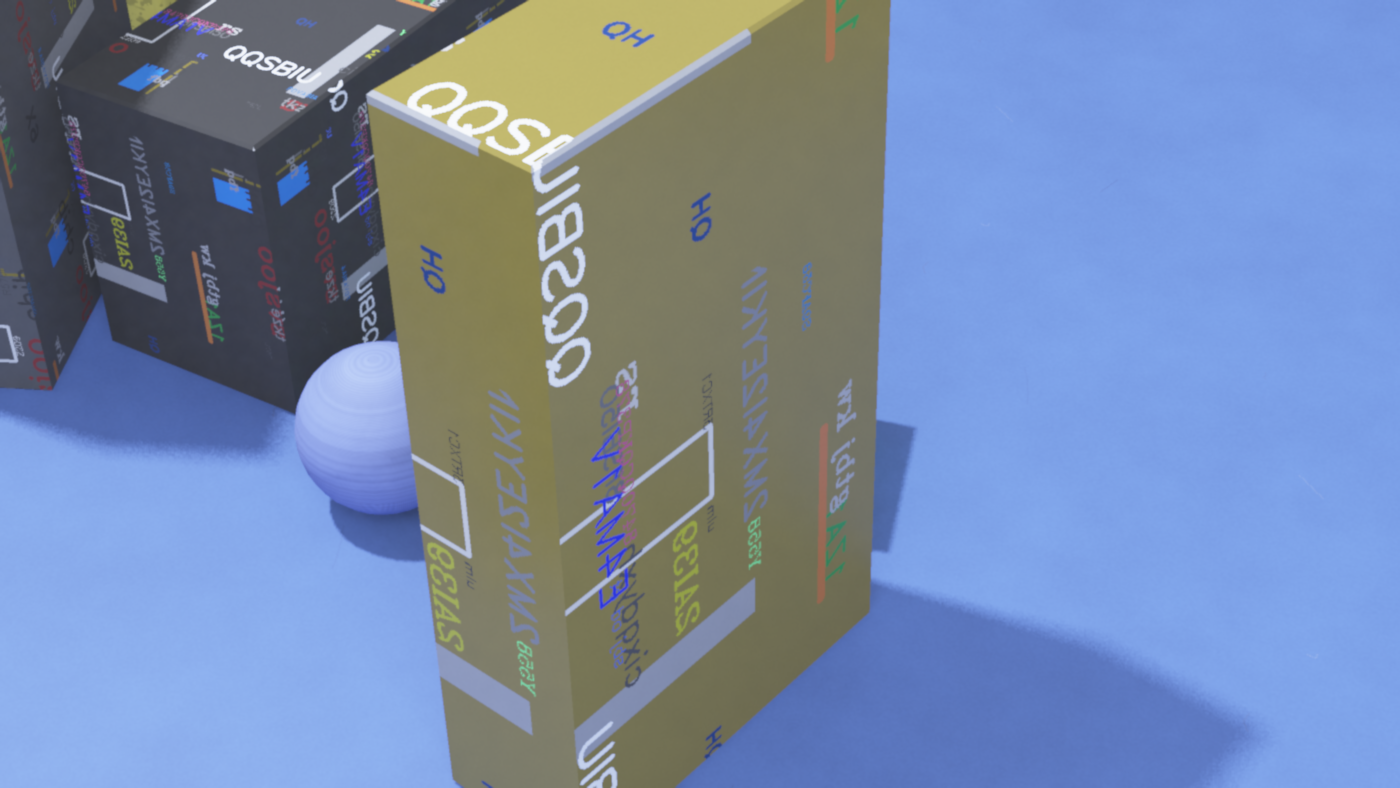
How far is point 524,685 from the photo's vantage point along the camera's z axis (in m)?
0.450

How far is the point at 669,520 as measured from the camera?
0.442m

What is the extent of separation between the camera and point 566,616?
16.83 inches

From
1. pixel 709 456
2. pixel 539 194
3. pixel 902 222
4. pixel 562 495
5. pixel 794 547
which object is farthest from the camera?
pixel 902 222

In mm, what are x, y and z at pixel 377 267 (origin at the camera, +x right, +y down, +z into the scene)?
(-80, -31, 593)

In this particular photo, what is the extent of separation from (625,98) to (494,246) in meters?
0.032

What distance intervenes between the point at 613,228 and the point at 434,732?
154 mm

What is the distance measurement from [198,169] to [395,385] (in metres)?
0.071

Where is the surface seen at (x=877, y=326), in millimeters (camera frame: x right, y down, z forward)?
(35, -13, 475)

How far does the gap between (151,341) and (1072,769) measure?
257 millimetres

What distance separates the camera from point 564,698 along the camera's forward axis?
1.452 ft

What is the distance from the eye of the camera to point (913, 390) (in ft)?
1.926

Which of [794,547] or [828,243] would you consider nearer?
[828,243]

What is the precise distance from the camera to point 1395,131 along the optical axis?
673 mm

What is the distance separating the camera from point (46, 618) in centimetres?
53.0

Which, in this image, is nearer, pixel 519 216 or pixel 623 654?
pixel 519 216

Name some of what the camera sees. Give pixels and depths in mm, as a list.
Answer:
- ball (358,430): 529 mm

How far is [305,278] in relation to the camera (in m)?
0.567
